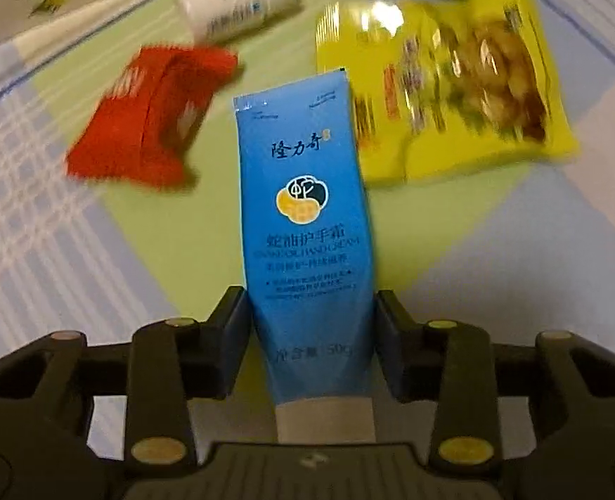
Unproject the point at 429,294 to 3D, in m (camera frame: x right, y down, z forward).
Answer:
(0.042, 0.016, 0.177)

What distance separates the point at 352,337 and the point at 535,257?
0.081 m

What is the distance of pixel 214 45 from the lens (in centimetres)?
20.6

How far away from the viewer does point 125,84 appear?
17.6 centimetres

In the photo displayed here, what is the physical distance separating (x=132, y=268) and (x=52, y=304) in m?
0.033

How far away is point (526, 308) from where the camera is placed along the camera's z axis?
0.574ft

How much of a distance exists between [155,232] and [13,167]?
71 mm

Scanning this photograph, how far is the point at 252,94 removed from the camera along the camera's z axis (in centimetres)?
18.9

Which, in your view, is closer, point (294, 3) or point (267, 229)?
point (267, 229)

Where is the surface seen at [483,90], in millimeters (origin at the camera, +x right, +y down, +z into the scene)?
(68, -60, 186)

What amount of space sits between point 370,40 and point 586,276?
0.127m

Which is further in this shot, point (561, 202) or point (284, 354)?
point (561, 202)

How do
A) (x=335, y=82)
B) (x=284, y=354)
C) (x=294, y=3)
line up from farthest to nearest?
(x=294, y=3), (x=335, y=82), (x=284, y=354)

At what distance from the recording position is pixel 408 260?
0.591ft

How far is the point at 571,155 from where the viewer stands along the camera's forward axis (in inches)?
7.64

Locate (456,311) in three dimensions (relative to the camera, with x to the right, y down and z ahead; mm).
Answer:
(51, 22, 175)

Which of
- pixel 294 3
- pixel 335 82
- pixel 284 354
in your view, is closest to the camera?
pixel 284 354

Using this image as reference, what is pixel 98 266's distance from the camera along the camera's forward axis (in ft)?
0.582

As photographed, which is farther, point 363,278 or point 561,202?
point 561,202

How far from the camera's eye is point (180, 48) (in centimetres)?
18.8

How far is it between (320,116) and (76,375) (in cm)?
12.5

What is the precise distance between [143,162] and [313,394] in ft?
0.315

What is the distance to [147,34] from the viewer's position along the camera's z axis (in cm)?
20.9
